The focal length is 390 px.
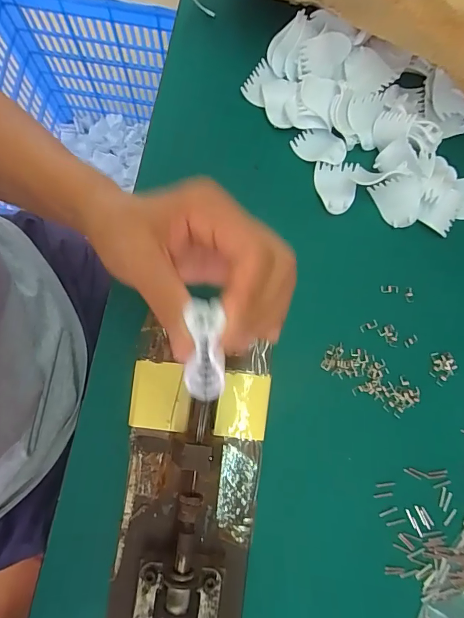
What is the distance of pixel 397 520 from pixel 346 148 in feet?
1.042

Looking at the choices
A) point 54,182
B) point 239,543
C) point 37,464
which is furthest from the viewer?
point 37,464

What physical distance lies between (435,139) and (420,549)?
1.108 feet

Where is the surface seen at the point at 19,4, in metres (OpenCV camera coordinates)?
(-0.411, -0.588, 0.755)

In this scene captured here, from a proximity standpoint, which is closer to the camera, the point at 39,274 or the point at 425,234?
the point at 425,234

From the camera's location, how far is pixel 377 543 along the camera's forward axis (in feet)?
1.018

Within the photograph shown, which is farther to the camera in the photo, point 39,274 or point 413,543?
point 39,274

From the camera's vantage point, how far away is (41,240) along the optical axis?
452 mm

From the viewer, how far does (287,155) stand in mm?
363

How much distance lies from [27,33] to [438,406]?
1.019 m

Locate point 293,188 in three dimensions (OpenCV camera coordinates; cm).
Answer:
(5.6, -11.1, 36.0)

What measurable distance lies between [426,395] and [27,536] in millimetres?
412

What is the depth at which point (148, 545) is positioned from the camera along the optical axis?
292mm

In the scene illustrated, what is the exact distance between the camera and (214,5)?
370 mm

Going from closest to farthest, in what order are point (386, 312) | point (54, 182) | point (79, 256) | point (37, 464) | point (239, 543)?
point (54, 182) → point (239, 543) → point (386, 312) → point (37, 464) → point (79, 256)

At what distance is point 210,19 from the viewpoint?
0.377m

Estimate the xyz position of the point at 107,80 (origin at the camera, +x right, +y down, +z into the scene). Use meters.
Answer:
(-0.297, -0.546, 0.937)

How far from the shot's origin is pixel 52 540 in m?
0.347

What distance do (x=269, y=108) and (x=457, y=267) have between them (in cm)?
22.4

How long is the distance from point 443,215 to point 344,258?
97 millimetres

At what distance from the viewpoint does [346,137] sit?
0.351m

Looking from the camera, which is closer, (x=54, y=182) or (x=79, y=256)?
(x=54, y=182)

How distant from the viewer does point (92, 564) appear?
0.338 m
